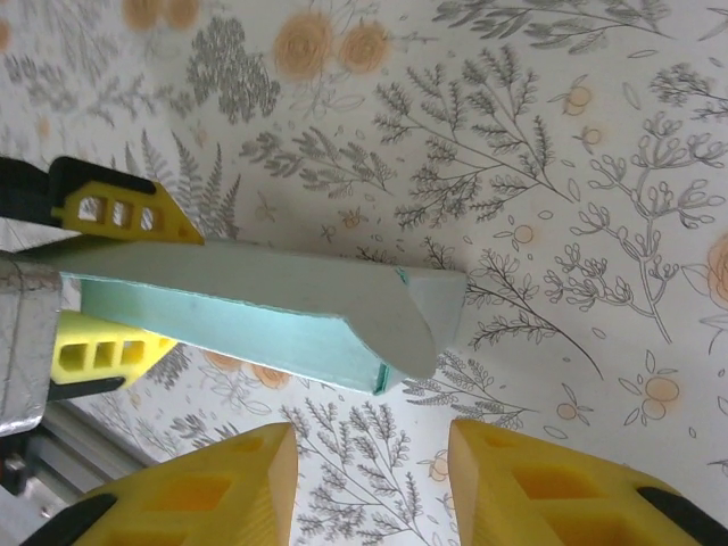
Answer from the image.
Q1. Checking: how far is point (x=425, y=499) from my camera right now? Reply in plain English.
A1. The depth at point (x=425, y=499) is 0.248 m.

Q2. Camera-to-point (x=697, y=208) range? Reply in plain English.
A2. By my estimate, point (x=697, y=208) is 0.193 m from the camera.

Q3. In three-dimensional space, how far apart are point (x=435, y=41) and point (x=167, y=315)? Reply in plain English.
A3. distance from point (x=435, y=41) to point (x=167, y=315) is roughly 0.192 m

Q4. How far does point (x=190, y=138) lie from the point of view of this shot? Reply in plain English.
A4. In camera coordinates, point (x=190, y=138) has a depth of 0.307 m.

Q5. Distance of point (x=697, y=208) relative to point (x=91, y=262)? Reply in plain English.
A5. The distance separating point (x=91, y=262) and point (x=697, y=208) is roughly 0.247 m.

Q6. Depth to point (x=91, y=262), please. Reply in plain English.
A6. The depth of point (x=91, y=262) is 0.155 m.

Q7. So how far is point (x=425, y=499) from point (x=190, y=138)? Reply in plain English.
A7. The real-world distance between point (x=425, y=499) and point (x=190, y=138) is approximately 0.277 m.

